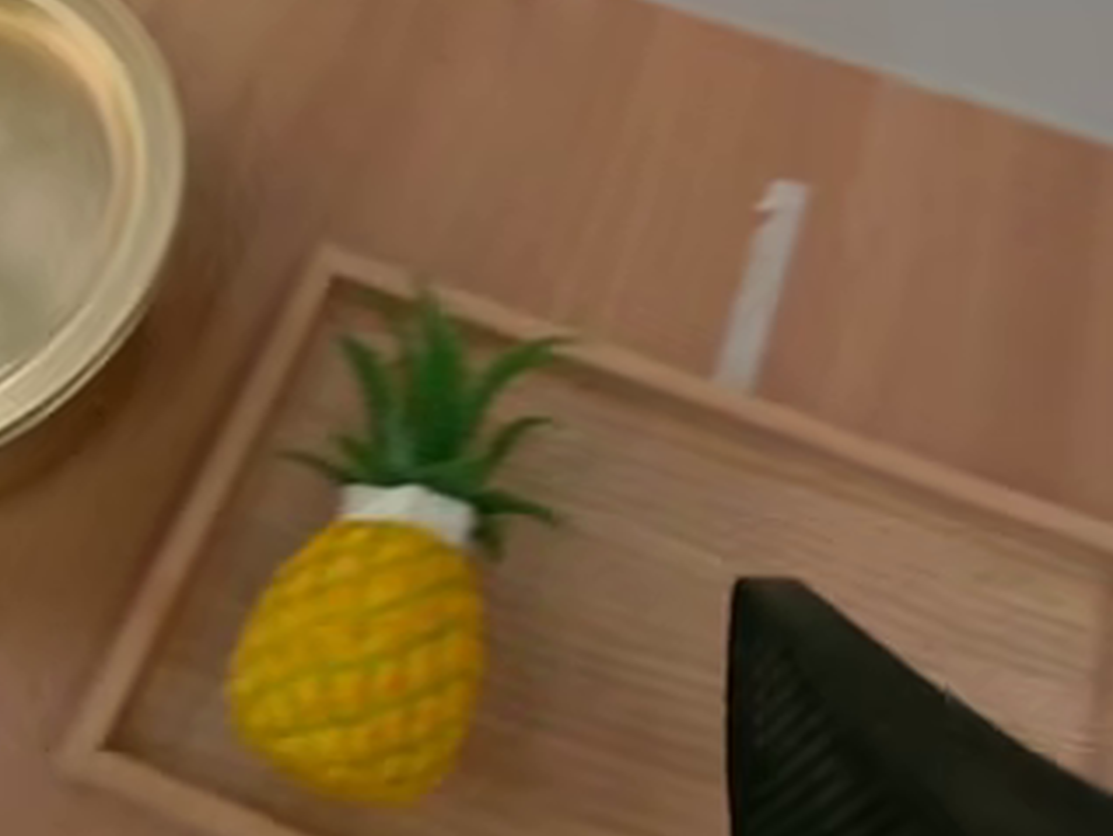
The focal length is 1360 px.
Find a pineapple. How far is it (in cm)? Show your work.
Location: (351, 683)
Opposite edges: (317, 790), (468, 360)
Span in the image = √((468 - 317)² + (790 - 360)²) = 456 px
Real span ≈ 10.9 cm
Depth = focal length × real span / span in the image = 1360 × 10.9 / 456 = 32.5 cm
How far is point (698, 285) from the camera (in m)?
0.433
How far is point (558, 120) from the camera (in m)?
0.460
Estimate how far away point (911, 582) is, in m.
0.380
